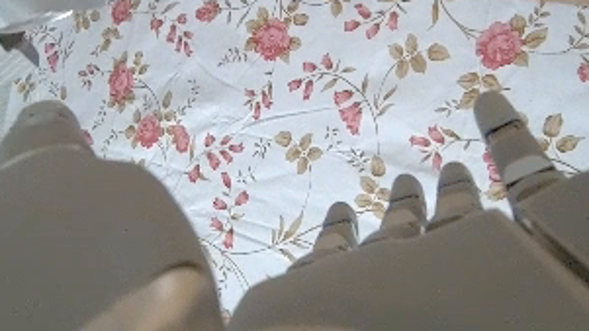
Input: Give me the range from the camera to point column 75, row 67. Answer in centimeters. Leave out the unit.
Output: 76.1
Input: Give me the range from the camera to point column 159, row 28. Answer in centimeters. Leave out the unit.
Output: 68.8
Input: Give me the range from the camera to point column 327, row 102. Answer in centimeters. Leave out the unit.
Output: 56.8
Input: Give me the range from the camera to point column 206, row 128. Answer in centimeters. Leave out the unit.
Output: 64.0
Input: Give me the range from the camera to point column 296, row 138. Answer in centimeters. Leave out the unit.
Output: 58.2
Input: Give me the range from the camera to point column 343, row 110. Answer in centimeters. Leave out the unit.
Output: 55.9
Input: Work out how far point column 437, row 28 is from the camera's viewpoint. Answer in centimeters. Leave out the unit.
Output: 52.0
